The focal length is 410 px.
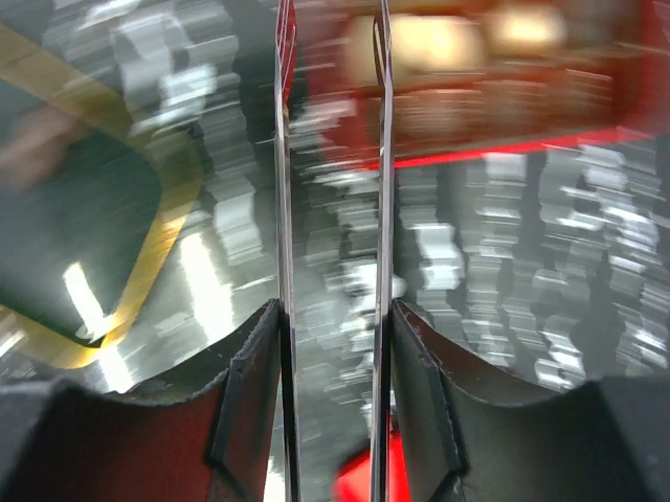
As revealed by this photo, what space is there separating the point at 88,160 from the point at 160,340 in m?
0.147

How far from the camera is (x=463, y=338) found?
327 mm

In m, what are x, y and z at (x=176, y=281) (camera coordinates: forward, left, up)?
(0.319, 0.127, -0.021)

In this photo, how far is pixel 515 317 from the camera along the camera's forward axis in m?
0.322

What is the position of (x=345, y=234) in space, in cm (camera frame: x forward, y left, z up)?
(30.7, -0.5, 1.5)

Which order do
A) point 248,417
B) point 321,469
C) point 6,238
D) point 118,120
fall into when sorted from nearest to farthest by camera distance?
point 248,417 → point 118,120 → point 6,238 → point 321,469

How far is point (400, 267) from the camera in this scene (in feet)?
1.027

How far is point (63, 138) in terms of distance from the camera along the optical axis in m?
0.288

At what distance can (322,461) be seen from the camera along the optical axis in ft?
1.180

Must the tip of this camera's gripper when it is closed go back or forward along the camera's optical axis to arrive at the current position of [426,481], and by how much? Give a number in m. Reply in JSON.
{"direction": "back", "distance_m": 0.062}

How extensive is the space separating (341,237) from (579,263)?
0.182m

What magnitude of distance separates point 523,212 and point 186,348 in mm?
284

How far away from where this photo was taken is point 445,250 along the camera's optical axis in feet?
1.015

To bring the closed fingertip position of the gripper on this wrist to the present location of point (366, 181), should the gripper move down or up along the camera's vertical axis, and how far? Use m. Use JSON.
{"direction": "up", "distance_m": 0.073}

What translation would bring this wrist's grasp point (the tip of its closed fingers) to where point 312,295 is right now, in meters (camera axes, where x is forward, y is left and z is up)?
(0.171, 0.019, -0.012)

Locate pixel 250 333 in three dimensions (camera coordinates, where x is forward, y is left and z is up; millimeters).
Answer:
(109, 24, -21)

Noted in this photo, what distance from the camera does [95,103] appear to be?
0.283m

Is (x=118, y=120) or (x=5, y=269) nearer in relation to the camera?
(x=118, y=120)

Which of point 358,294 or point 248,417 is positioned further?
point 358,294

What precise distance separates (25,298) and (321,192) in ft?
0.804

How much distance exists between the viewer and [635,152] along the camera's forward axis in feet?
0.948

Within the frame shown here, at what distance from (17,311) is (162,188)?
0.494 feet

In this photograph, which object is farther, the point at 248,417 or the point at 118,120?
the point at 118,120

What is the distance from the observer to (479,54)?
0.270 metres

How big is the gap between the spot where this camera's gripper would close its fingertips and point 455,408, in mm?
87

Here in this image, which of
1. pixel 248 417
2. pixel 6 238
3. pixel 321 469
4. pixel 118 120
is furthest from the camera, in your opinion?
pixel 321 469

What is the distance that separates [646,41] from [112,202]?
0.365m
